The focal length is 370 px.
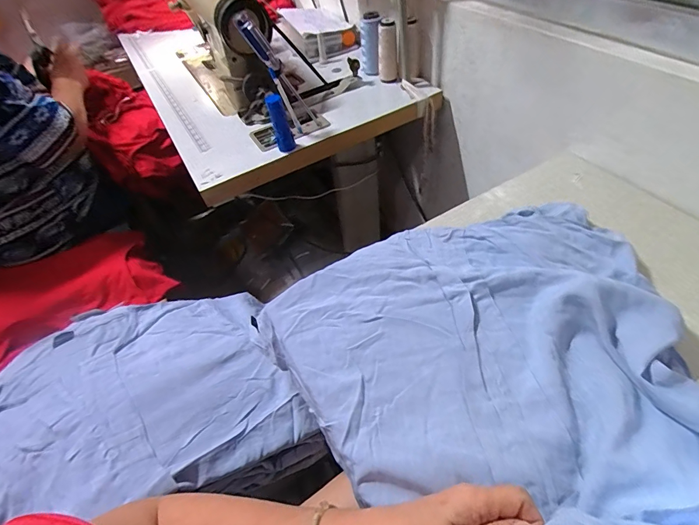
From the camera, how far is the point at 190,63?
1.078 m

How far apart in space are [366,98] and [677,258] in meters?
0.618

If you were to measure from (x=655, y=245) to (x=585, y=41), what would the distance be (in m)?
0.304

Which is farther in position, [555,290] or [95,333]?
[95,333]

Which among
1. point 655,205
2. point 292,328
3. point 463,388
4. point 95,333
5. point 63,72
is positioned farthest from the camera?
point 63,72

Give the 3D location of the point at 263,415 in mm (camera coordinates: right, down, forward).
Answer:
(-120, 215, 524)

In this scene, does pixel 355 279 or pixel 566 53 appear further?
pixel 566 53

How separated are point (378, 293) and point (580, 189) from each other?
1.154 feet

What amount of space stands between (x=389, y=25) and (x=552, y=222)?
550 millimetres

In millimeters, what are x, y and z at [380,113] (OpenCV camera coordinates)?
(64, -304, 763)

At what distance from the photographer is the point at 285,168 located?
0.722 meters

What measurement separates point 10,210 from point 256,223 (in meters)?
0.869

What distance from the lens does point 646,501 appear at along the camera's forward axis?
0.272 meters

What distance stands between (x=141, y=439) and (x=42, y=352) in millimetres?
234

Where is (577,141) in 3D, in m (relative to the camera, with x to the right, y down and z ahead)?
(0.362, -0.192, 0.583)

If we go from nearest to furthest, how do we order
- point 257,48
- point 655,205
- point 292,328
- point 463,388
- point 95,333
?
1. point 463,388
2. point 292,328
3. point 655,205
4. point 95,333
5. point 257,48

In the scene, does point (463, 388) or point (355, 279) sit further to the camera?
point (355, 279)

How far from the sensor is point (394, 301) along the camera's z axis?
44.8cm

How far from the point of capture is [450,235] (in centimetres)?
50.3

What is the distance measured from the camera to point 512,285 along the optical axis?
1.408 feet

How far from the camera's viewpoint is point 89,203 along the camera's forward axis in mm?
904

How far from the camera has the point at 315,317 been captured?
445 millimetres

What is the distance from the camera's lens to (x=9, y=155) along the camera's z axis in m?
0.726
